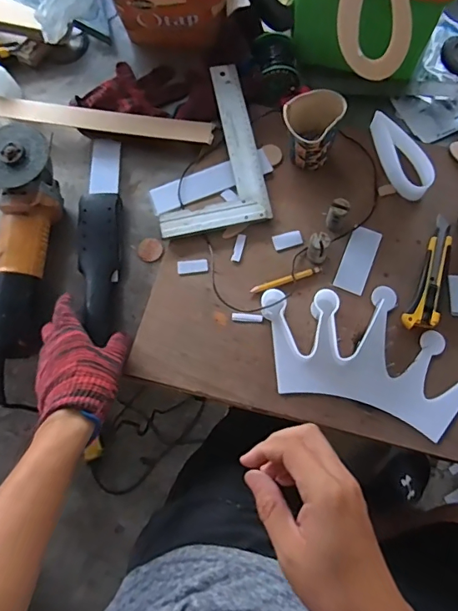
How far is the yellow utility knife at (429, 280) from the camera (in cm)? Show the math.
Edge pixels: (447, 222), (407, 330)
True size parallel to the image plane ≈ 15.0 cm
Size in pixels = √((447 - 407)² + (330 - 222)²) = 115 px
Focal length ≈ 470 px
Depth = focal length · true size / size in pixels = 470 · 15.0 / 115 = 61.3 cm
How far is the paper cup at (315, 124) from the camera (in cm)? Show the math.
Edge pixels: (313, 89), (313, 170)
True size parallel to the image plane ≈ 10.8 cm
Size in pixels = 170 - 89 = 81 px
Depth = focal length · true size / size in pixels = 470 · 10.8 / 81 = 62.7 cm
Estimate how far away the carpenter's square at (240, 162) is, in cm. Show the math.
Edge pixels: (213, 66), (213, 230)
True size parallel to the image plane ≈ 23.2 cm
Size in pixels = 230 - 66 = 164 px
Depth = focal length · true size / size in pixels = 470 · 23.2 / 164 = 66.5 cm
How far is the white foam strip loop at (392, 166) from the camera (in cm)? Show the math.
Edge pixels: (373, 117), (425, 193)
True size parallel to the image plane ≈ 12.9 cm
Size in pixels = √((425 - 373)² + (193 - 117)²) = 92 px
Depth = focal length · true size / size in pixels = 470 · 12.9 / 92 = 65.9 cm
